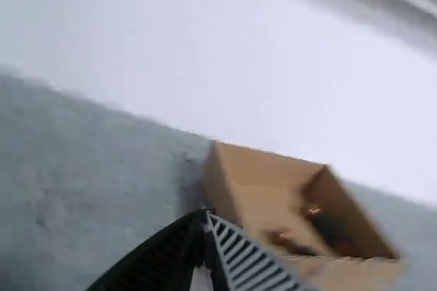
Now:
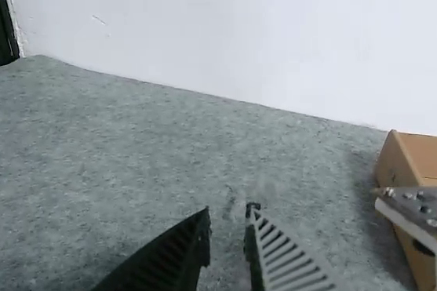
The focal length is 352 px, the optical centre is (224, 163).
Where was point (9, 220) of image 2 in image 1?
out of view
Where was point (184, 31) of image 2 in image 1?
[13, 4]
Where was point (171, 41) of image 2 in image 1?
out of view
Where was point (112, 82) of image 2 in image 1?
out of view
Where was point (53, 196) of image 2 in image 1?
out of view
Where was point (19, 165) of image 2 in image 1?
out of view
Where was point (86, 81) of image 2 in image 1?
out of view
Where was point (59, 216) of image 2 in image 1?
out of view
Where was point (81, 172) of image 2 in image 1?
out of view
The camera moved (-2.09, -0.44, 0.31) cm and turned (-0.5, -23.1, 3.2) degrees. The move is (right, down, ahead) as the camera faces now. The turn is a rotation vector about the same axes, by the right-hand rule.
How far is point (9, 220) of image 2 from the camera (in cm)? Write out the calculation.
Same point in image 1: out of view, so can't triangulate
Depth by eye ≈ 27.7 cm
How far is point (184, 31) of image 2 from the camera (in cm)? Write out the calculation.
Same point in image 1: (13, 4)
Lens distortion: small
Without the rotation = (13, 4) rotated by (0.5, 23.1, -3.2) degrees = (168, 29)
Shift in x = 168 − 184 = -16 px
Pixels from centre = 168 − 224 = -56 px
Depth = (focal length × move right − pixels from centre × move ahead) / shift = (352 × (-2.09) − (-56) × 0.31) / (-16) = (-735.68 − (-17.36)) / (-16) = -718.32 / (-16) = 44.9 cm
